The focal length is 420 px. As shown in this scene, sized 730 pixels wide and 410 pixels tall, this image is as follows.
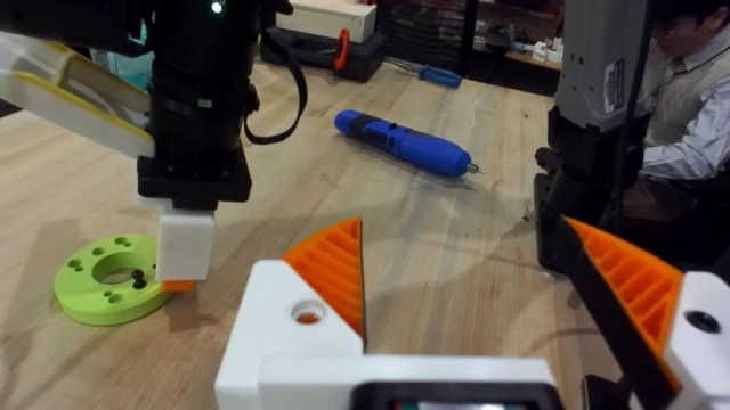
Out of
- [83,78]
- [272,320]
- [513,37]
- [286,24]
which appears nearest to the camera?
[272,320]

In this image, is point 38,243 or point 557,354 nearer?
point 557,354

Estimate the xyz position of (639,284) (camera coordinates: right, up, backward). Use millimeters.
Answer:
(89, -24, -133)

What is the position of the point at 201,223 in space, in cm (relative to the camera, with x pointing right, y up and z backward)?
(-10.4, -0.9, -26.9)

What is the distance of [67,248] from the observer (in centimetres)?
37.8

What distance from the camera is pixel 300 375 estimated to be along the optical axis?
88mm

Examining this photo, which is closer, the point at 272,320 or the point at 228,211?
the point at 272,320

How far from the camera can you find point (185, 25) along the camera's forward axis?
8.93 inches

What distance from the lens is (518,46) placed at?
1759 mm

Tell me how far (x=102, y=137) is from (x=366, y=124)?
398mm

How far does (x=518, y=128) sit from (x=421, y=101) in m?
0.18

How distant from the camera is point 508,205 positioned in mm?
527

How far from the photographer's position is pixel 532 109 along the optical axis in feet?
2.72

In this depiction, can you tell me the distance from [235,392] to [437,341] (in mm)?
276

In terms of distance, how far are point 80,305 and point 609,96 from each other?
0.45m

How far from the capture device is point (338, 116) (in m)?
0.62

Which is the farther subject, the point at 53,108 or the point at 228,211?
the point at 228,211

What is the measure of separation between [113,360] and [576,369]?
1.161 feet

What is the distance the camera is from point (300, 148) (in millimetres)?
588

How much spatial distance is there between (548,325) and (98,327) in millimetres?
371

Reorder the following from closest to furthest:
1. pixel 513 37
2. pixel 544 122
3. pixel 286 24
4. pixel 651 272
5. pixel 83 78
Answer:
pixel 651 272
pixel 83 78
pixel 544 122
pixel 286 24
pixel 513 37

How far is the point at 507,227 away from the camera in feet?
1.60

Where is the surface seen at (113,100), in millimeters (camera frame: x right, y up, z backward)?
(-161, 70, -269)
